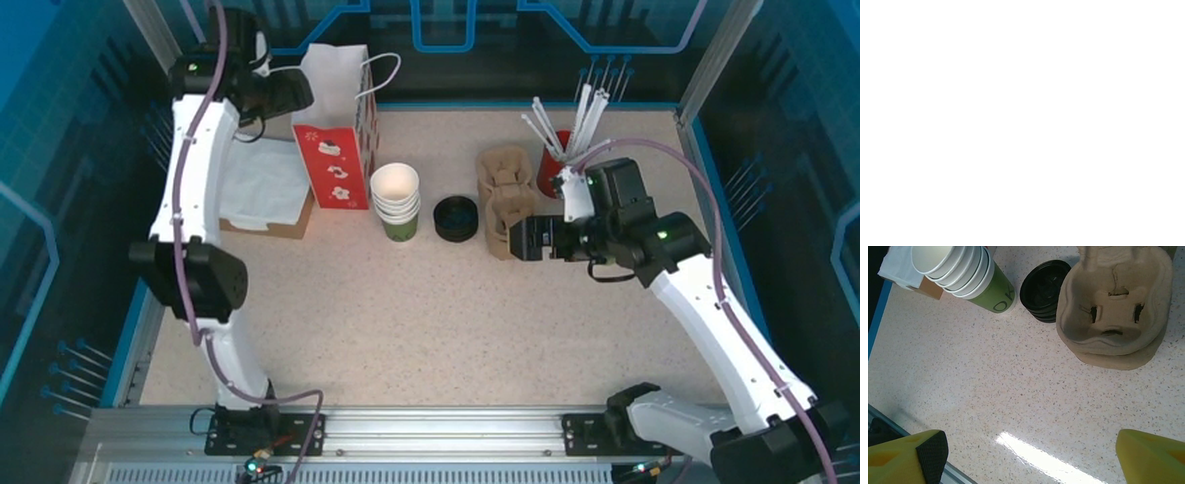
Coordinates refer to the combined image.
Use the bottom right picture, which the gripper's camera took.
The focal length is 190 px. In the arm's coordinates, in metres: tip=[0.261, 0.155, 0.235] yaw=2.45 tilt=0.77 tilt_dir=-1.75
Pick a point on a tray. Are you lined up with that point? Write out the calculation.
Tray: pixel (1115, 305)
Spot straight below the gripper: (1094, 415)
Offset right in the image ~ 0.045 m
Offset up in the image ~ 0.129 m
Image right, in the arm's axes = (cos(yaw), sin(yaw)) = (cos(2.45), sin(2.45)) = (-0.770, 0.638)
Image up, in the arm's axes = (-sin(yaw), cos(yaw)) = (-0.638, -0.770)
Move = offset right * image right + offset up * image up = 0.045 * (-0.770, 0.638) + 0.129 * (-0.638, -0.770) = (-0.117, -0.071) m
New position = tip + move = (0.261, 0.155) + (-0.117, -0.071) = (0.144, 0.084) m
Distance to move = sqrt((-0.117)**2 + (-0.071)**2) = 0.137 m
Lined up (within 0.02 m)? 0.137 >= 0.02, so no
